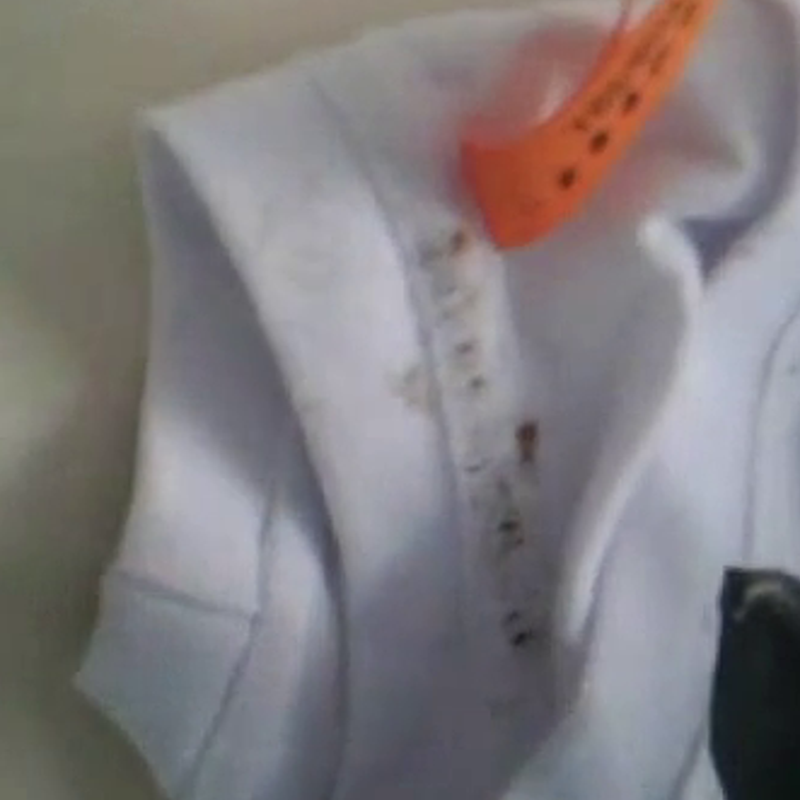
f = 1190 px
Estimate the distance between the fingertips and the T-shirt at <361, 622>. Answer in cm. Return JSON. -> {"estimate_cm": 1.4}
